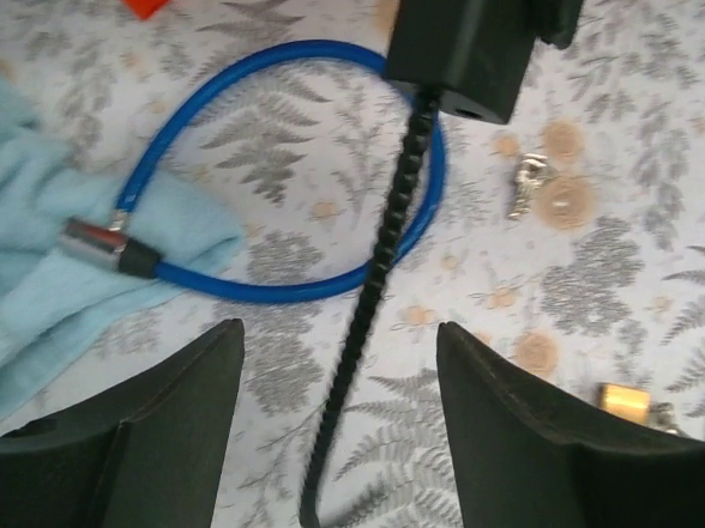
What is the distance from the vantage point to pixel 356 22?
36.9cm

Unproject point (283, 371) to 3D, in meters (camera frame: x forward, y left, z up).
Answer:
(0.337, 0.045, -0.071)

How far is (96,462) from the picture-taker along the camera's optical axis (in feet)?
0.199

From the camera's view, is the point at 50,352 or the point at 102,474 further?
the point at 50,352

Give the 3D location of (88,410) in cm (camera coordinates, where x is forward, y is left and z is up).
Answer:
(8.3, 4.3, -2.4)

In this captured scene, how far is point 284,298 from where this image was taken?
1.083ft

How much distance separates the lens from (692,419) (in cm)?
32.9

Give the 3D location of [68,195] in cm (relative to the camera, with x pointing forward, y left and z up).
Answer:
(32.7, 18.2, 4.4)

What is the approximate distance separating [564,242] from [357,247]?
0.138 meters

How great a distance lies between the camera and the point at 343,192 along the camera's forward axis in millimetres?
352

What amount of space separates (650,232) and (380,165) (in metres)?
0.187

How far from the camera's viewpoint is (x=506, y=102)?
4.12 inches

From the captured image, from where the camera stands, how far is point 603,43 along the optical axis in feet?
1.194

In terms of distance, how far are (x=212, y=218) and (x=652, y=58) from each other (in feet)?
1.066

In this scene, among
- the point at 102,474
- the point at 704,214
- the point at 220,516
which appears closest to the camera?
the point at 102,474

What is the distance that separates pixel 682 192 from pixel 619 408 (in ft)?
0.504

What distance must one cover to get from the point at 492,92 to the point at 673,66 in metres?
0.346

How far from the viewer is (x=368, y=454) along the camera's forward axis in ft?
1.080

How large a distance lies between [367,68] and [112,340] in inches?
10.08

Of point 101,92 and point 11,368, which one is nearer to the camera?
point 11,368

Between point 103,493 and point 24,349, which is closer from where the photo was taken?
point 103,493

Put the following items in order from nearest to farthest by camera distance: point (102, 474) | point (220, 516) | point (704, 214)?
point (102, 474), point (220, 516), point (704, 214)

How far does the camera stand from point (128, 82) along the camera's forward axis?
366 mm
